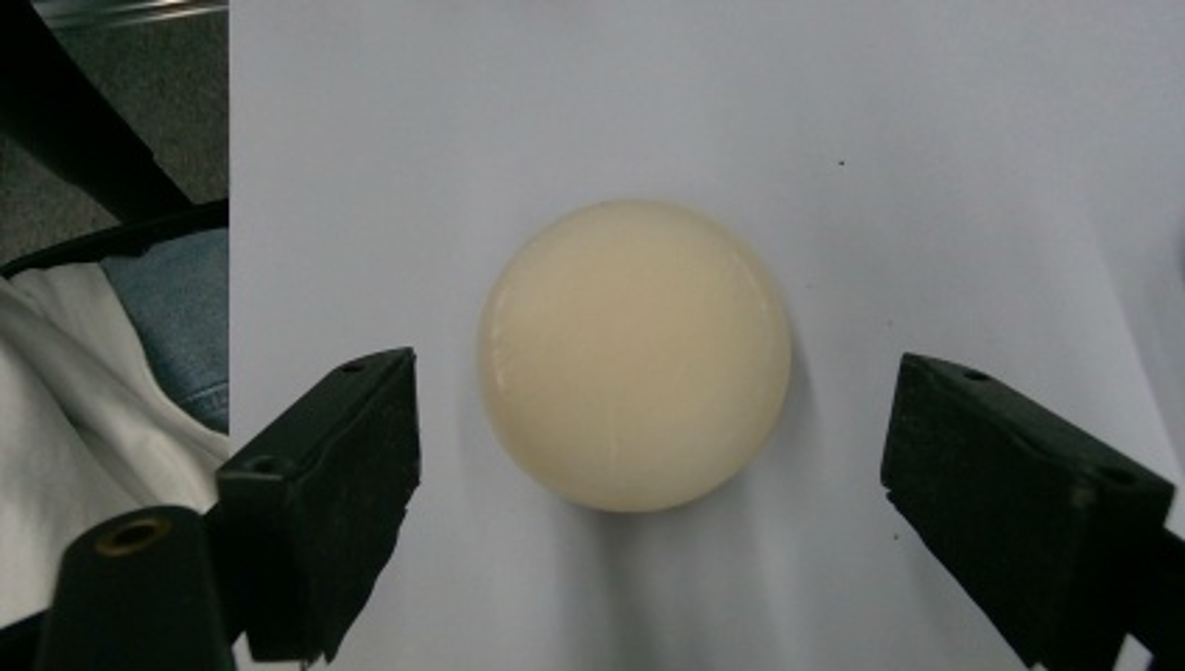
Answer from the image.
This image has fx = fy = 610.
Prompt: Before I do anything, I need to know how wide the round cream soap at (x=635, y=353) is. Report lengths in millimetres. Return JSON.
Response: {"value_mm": 62}

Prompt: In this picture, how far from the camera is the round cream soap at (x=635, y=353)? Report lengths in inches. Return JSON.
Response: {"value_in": 4.6}

